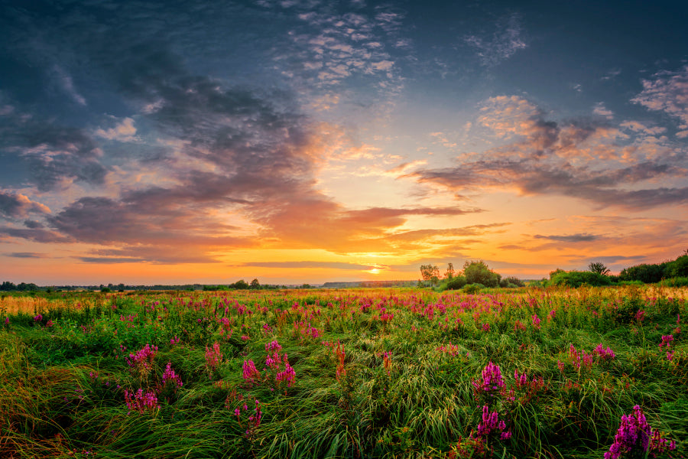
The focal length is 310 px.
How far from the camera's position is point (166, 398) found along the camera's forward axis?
4.48m

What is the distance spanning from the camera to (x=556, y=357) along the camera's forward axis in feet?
17.5

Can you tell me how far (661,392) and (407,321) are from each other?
513cm

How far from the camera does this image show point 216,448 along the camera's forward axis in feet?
11.2

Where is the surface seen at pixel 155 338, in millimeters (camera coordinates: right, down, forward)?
(-4278, 2473, 7012)

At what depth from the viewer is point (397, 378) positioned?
4887mm

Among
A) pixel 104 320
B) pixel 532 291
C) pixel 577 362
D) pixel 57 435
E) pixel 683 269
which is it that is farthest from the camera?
pixel 683 269

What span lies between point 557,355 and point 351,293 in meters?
13.8

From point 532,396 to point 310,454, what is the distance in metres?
2.74

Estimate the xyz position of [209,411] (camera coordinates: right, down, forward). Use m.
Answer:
(-1.87, 2.52, 4.29)

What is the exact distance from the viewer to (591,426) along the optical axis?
3584 millimetres

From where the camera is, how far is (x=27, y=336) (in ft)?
23.3

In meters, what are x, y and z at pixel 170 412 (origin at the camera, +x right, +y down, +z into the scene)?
(-2.38, 2.51, 4.24)

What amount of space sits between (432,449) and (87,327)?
26.5 ft

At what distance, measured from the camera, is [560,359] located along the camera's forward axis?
515cm

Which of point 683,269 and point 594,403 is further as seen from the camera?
point 683,269

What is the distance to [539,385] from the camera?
12.6 feet

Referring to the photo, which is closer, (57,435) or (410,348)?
(57,435)

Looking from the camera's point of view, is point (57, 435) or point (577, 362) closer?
point (57, 435)

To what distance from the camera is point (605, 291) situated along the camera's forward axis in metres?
11.1

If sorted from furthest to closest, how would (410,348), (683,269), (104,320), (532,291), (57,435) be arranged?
(683,269) > (532,291) > (104,320) > (410,348) > (57,435)

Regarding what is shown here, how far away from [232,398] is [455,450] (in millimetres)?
2904

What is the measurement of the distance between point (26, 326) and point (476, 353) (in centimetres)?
1224
